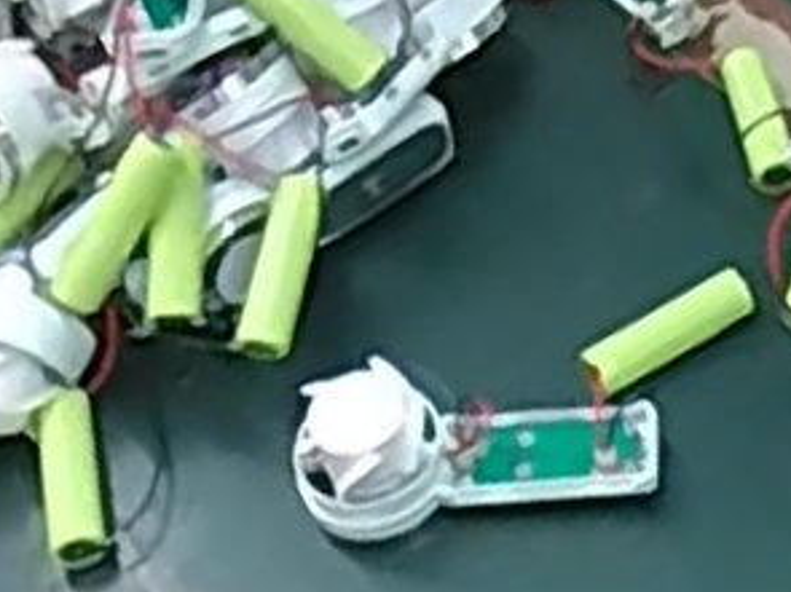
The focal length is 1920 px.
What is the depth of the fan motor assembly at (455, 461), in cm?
50.1
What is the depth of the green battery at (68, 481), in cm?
51.5
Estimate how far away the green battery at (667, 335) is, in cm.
52.9
